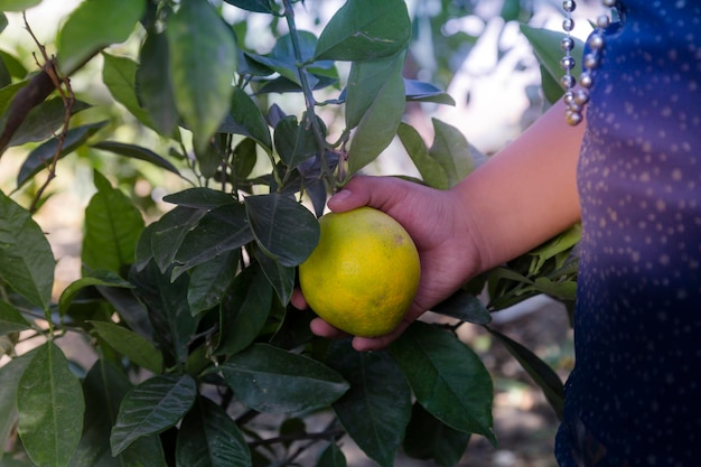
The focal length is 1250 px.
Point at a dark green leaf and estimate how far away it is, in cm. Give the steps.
Position in the image: (281, 380)
Opposite edges: (220, 369), (345, 391)
Span in pixels = √((345 - 220)² + (391 - 369)²) = 127 px
Actual span ≈ 7.5 cm
Depth = focal length · actual span / span in pixels = 1250 · 7.5 / 127 = 73.8 cm
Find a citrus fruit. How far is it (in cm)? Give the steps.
Position in the image: (361, 272)
Opposite edges: (358, 335), (364, 207)
Span in pixels = √((364 - 358)² + (335 - 207)²) = 128 px
Actual span ≈ 7.2 cm
Depth = focal length · actual span / span in pixels = 1250 · 7.2 / 128 = 70.3 cm
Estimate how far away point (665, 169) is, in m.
0.623
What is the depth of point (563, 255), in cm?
81.6
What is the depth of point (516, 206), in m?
0.794
